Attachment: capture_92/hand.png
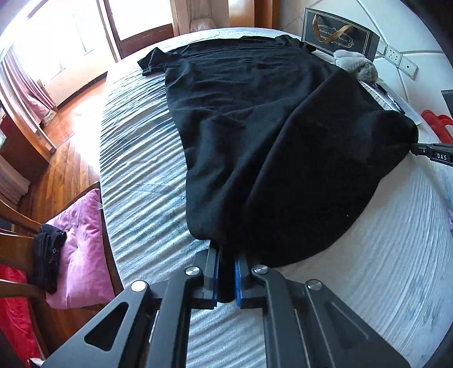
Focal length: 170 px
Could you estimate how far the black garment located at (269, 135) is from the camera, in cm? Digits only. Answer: 15.1
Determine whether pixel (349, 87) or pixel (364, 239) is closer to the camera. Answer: pixel (364, 239)
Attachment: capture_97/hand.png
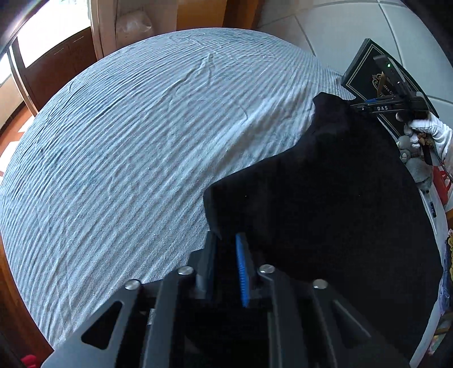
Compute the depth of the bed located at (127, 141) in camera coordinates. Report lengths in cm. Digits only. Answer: 15.4
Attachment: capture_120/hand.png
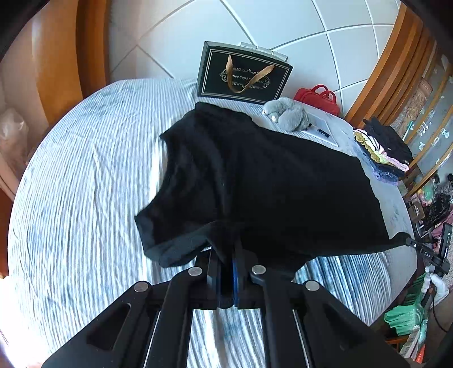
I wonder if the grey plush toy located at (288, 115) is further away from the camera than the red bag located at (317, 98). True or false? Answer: false
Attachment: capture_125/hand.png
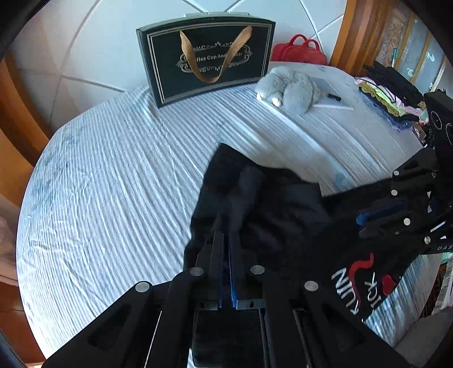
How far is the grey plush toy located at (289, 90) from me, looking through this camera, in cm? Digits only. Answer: 29.6
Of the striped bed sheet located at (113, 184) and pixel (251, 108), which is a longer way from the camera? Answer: pixel (251, 108)
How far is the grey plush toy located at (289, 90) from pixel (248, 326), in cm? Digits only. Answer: 39.6
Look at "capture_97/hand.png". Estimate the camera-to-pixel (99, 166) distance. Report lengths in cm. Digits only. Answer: 13.9
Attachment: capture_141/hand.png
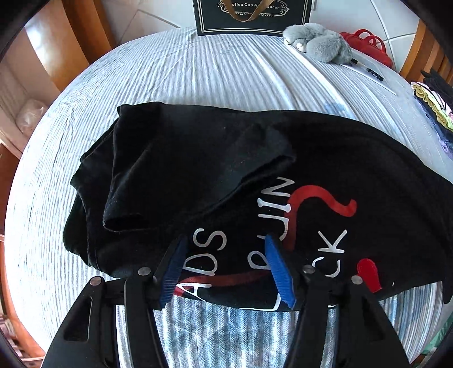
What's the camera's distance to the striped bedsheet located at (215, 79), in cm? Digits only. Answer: 20.6
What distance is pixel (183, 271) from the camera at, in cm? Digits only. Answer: 10.4
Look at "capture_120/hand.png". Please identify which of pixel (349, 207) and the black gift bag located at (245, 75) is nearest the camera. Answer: pixel (349, 207)
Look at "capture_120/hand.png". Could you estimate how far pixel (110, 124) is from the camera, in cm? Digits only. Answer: 36.1
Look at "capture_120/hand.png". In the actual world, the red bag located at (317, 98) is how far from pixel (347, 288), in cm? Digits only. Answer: 89.8
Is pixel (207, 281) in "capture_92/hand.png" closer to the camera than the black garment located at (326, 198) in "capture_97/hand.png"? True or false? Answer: true
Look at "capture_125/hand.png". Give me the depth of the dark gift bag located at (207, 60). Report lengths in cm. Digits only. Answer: 26.4
